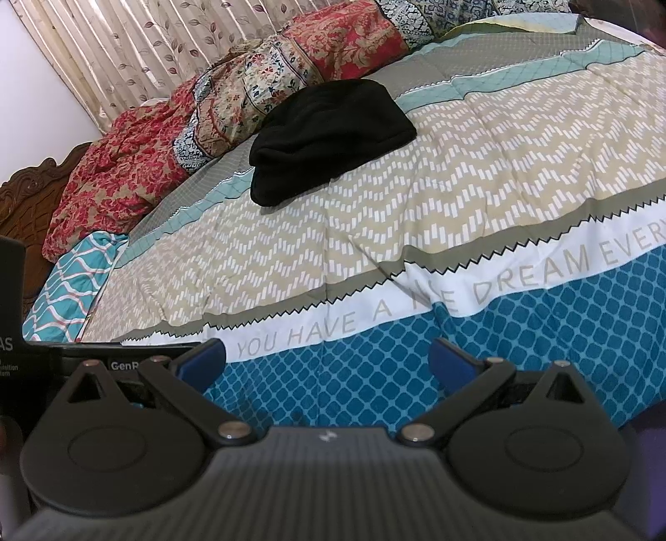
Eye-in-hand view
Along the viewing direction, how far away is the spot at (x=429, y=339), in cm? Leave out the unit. 20.0
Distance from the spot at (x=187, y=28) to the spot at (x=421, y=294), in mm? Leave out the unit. 1497
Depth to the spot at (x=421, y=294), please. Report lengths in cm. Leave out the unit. 21.7
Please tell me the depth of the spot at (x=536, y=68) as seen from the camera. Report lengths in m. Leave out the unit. 0.336
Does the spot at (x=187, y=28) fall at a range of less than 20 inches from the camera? no
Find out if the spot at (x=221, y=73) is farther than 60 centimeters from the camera yes
